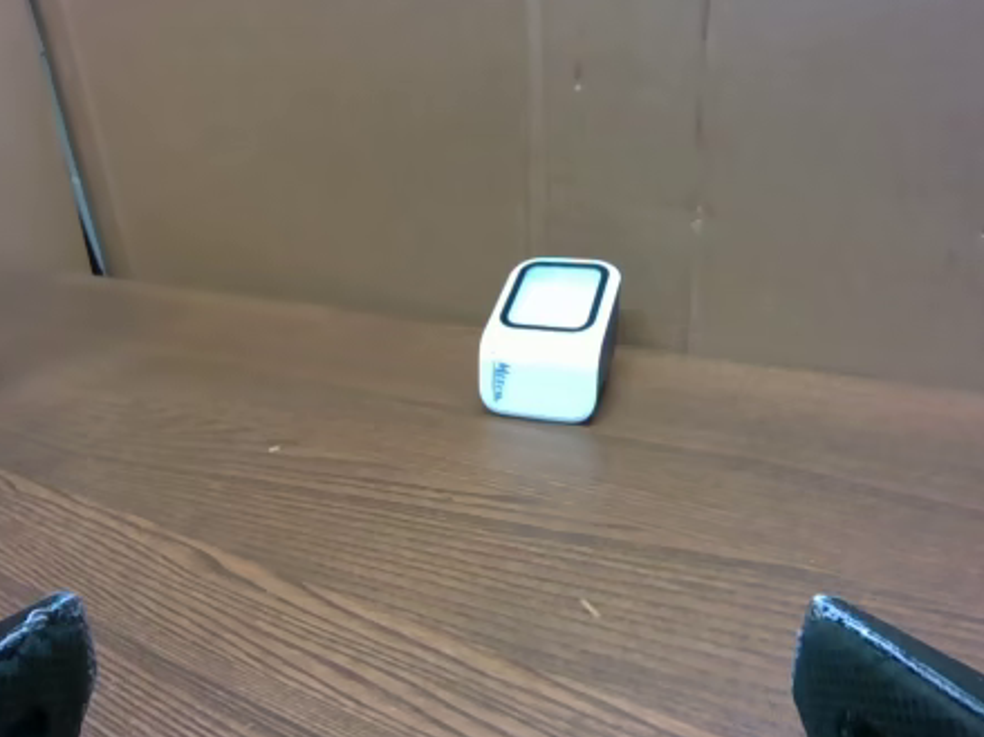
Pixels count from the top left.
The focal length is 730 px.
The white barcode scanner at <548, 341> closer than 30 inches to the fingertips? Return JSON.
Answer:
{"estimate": true}
